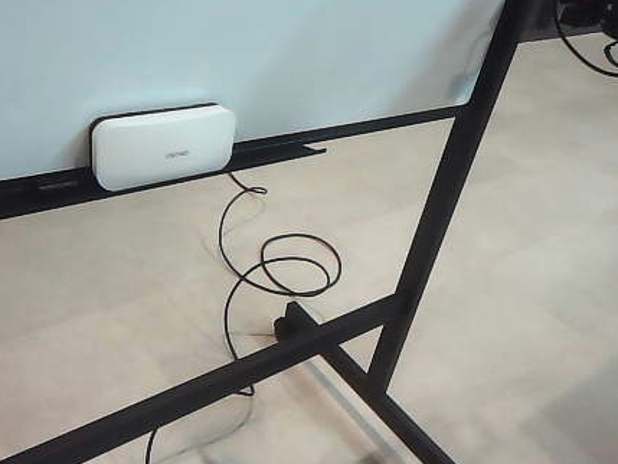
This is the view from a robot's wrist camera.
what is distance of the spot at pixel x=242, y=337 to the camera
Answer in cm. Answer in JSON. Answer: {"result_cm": 138.7}
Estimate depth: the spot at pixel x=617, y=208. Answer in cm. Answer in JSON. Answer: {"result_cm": 217.9}
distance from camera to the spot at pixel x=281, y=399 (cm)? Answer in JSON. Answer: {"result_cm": 126.8}
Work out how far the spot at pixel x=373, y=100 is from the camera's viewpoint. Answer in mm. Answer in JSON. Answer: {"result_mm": 735}
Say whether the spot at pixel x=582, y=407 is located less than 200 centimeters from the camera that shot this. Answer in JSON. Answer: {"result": true}
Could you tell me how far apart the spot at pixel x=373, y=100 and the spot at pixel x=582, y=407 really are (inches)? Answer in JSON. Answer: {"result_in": 38.5}
